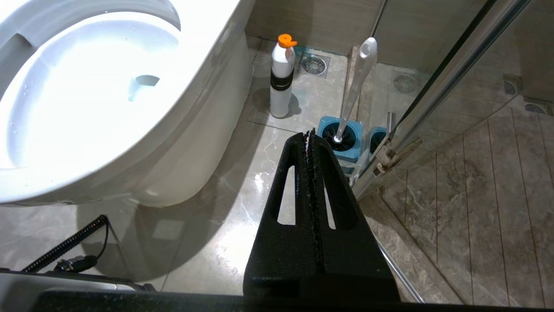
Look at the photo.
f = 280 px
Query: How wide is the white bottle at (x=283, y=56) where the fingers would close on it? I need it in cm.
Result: 5.5 cm.
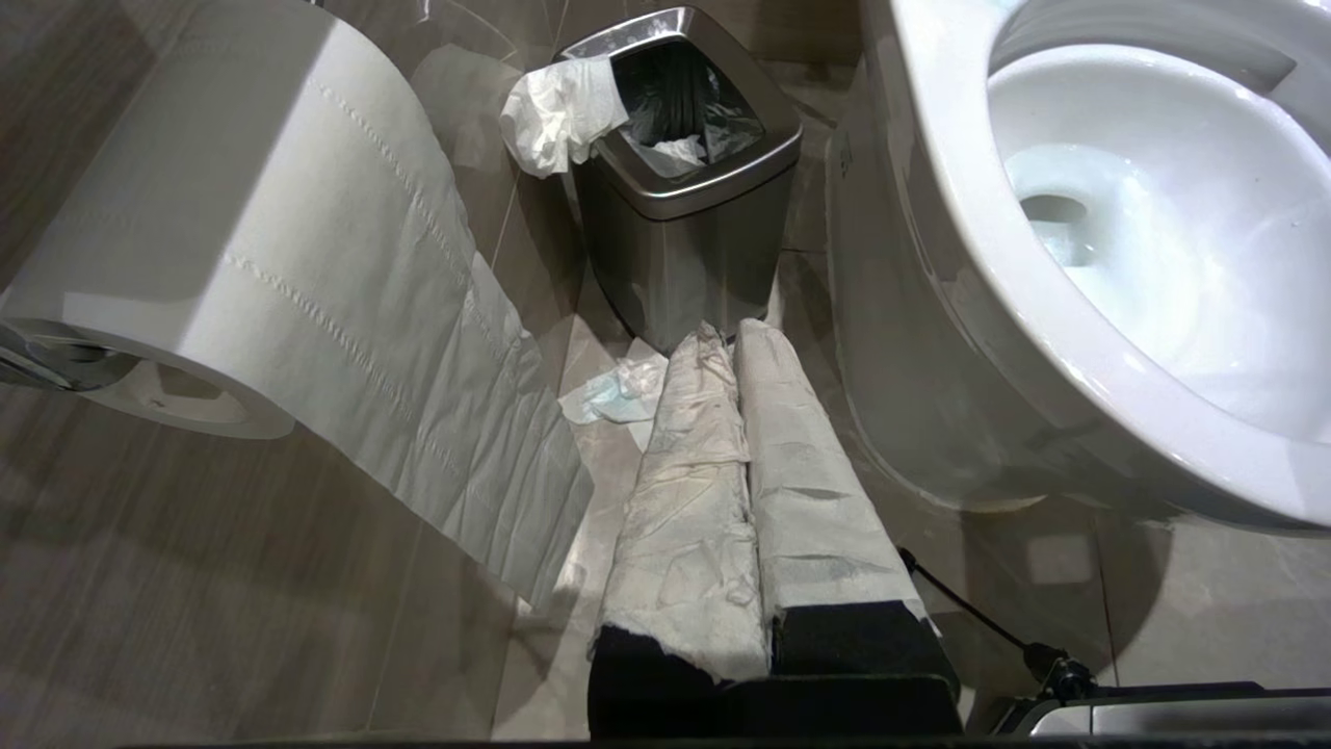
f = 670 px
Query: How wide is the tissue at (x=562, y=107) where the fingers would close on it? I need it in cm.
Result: 10.5 cm.
